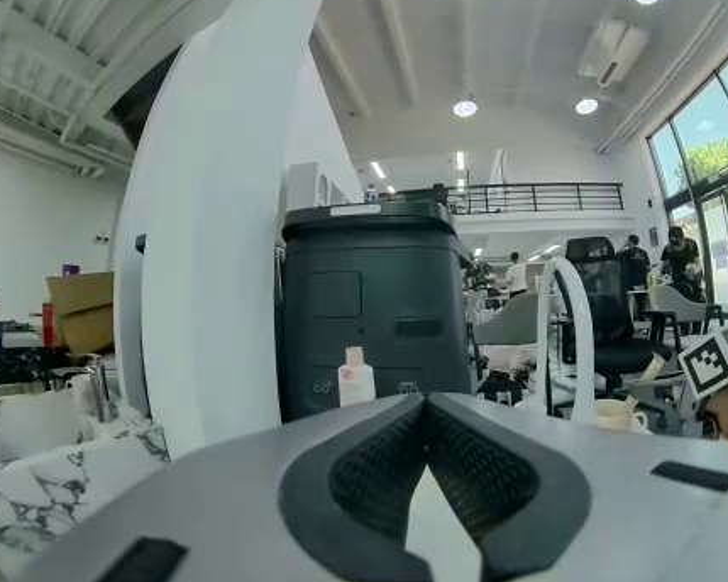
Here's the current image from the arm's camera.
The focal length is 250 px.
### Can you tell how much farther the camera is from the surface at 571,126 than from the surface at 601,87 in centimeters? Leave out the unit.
130

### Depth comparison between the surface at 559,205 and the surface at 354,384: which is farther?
surface at 559,205

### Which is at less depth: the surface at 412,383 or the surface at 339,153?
surface at 412,383

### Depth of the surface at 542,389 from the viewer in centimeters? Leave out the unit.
34

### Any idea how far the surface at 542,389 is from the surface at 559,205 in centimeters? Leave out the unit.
644

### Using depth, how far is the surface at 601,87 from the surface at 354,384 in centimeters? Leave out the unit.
680

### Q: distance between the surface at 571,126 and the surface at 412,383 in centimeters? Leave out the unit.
725

